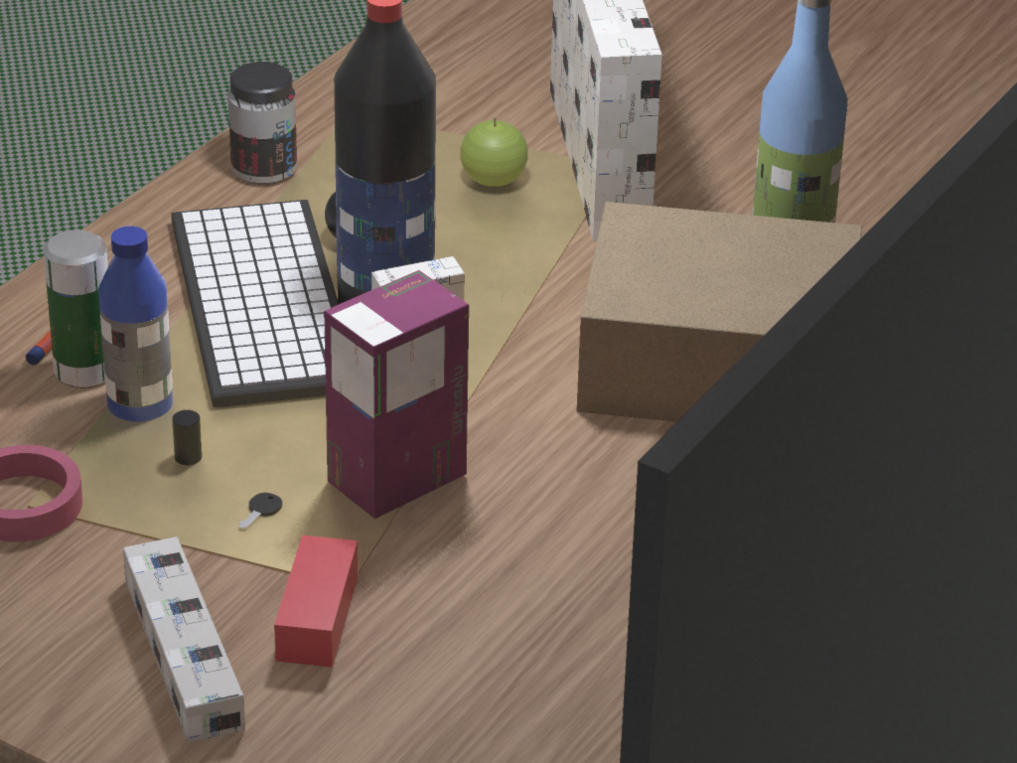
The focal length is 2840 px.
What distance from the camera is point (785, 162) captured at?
8.301ft

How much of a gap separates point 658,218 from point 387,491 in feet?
1.278

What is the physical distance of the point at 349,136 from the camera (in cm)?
244.0

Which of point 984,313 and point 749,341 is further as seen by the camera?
point 749,341

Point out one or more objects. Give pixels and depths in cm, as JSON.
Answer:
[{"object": "block", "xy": [316, 601], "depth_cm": 218.1}, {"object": "jar", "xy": [262, 123], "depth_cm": 269.8}]

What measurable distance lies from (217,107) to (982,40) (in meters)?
1.843

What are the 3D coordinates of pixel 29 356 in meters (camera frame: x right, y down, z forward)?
(-0.419, -0.022, 2.487)

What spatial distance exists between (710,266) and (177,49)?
2424 millimetres

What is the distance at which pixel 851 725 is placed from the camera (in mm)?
2045

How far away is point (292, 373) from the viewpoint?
96.81 inches

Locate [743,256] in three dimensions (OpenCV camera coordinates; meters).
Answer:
(0.205, -0.109, 2.475)

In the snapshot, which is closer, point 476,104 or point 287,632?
point 287,632

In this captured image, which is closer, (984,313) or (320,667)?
(984,313)

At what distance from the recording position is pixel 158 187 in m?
2.737

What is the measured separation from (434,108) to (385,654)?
516 mm

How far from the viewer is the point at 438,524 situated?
232.3cm

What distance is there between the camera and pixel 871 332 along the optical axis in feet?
5.893

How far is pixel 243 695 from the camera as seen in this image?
2.097m
